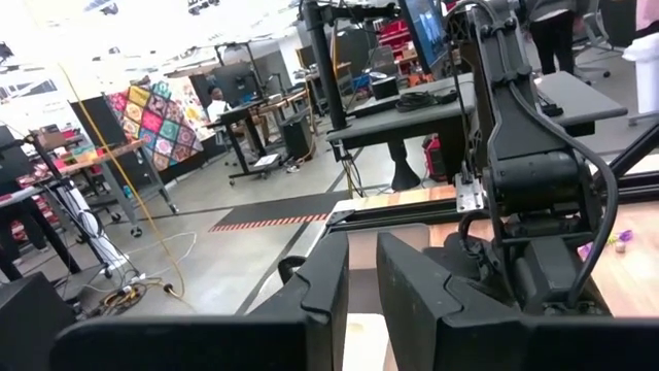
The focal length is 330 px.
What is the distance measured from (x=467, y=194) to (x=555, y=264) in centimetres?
47.7

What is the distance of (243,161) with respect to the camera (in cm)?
454.6

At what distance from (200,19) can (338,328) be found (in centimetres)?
602.3

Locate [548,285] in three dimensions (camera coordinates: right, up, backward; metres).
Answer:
(0.160, -0.072, -0.244)

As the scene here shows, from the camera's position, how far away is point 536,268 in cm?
26.4

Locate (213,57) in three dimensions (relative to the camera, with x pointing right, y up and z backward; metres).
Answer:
(-1.920, 2.121, -5.361)

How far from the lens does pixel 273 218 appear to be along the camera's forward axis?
313.7cm

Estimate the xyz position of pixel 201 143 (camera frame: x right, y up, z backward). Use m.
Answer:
(-2.409, 0.822, -6.111)

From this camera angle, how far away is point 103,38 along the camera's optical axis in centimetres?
468.6

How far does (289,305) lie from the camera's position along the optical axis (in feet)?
0.20

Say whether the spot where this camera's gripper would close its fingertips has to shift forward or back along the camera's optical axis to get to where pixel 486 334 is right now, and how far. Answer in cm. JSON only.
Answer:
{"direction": "back", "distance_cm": 6.5}

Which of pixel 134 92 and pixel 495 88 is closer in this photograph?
pixel 495 88

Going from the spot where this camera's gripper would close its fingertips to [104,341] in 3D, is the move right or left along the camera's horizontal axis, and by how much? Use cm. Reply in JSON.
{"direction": "left", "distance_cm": 3.4}

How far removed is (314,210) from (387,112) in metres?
1.98

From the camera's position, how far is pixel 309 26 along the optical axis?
101.1 centimetres

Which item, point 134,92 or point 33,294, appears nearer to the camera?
point 33,294

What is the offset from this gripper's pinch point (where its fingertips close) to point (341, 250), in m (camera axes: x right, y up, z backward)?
(-0.008, 0.002, 0.020)

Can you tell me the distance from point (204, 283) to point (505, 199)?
2.53m

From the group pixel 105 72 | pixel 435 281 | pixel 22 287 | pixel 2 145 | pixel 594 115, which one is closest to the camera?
pixel 435 281

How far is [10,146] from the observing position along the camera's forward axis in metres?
2.58

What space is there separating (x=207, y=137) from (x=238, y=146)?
1.92 metres

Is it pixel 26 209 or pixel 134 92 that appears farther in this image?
pixel 134 92

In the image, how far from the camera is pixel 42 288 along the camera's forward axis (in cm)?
201.6

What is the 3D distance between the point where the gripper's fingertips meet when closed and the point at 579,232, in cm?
25.6

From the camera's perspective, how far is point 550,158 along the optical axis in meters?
0.28

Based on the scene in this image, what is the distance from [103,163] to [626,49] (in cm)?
507.9

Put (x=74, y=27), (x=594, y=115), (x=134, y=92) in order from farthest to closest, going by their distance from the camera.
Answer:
(x=134, y=92) > (x=74, y=27) > (x=594, y=115)
